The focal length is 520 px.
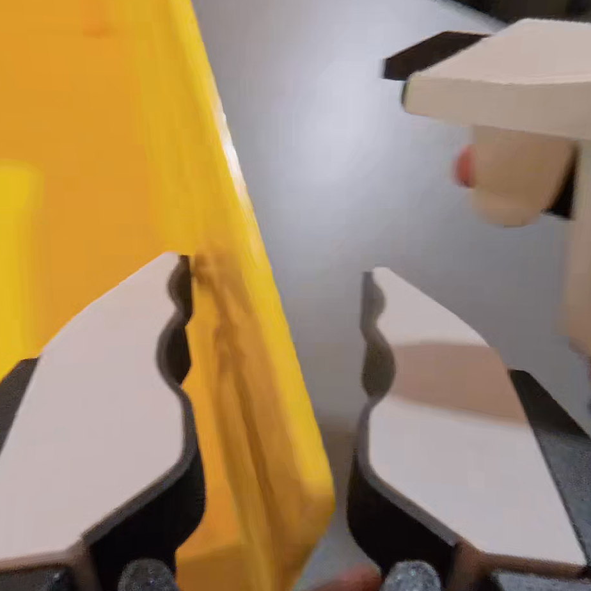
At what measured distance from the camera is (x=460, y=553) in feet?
0.209

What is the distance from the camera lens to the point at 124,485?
7.0 cm

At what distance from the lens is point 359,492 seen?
0.248ft

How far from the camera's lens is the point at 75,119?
23.3 cm

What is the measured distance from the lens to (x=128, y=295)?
10.9 cm

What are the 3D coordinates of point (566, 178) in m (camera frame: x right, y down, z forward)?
(0.087, -0.037, 0.168)

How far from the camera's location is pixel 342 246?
0.776 ft

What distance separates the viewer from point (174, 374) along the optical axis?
0.104 meters

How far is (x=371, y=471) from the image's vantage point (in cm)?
7.2

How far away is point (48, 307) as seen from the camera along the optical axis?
0.191 meters
